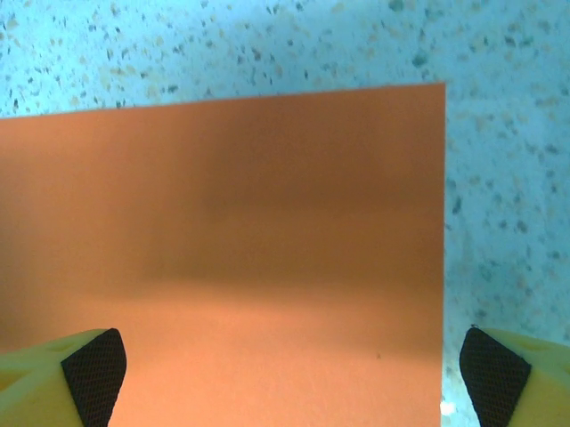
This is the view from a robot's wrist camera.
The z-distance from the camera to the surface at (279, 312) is 0.114 m.
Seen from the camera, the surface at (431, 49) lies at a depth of 0.098 m.
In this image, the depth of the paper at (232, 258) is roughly 0.116 m.
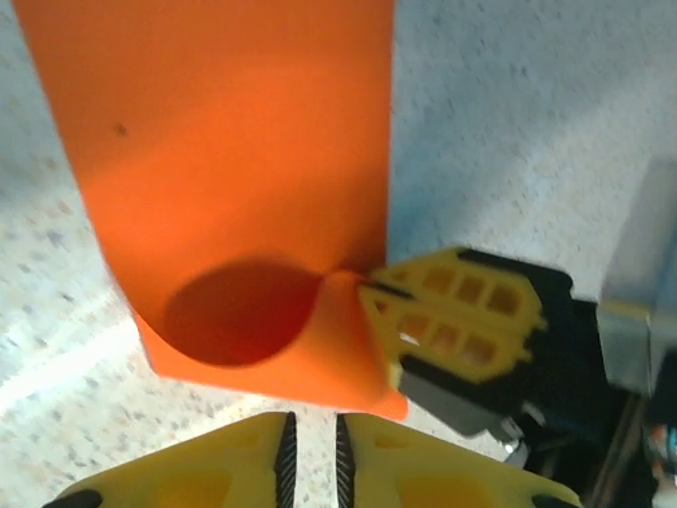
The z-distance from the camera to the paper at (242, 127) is 0.141 m.
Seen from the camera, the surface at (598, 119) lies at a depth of 0.320 m.
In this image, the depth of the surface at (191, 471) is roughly 0.069 m.
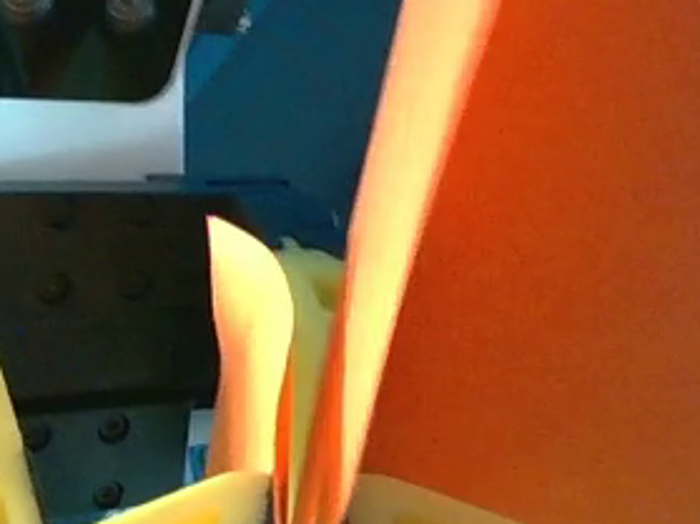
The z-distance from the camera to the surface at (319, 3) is 0.738 m.
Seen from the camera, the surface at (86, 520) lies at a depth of 0.200 m.
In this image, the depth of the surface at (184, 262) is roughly 0.194 m.
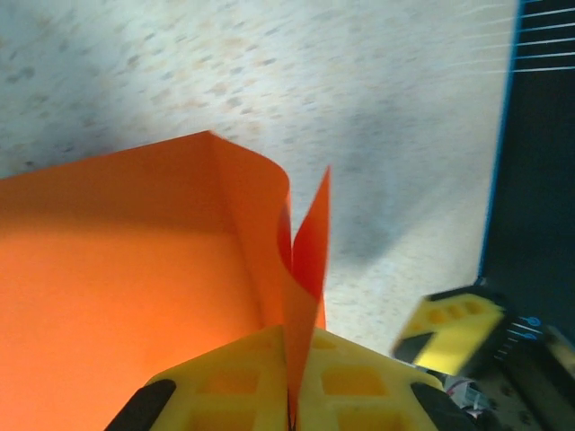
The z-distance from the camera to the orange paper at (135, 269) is 0.125 m.
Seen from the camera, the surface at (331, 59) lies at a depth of 0.194 m.
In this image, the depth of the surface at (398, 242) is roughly 0.316 m.
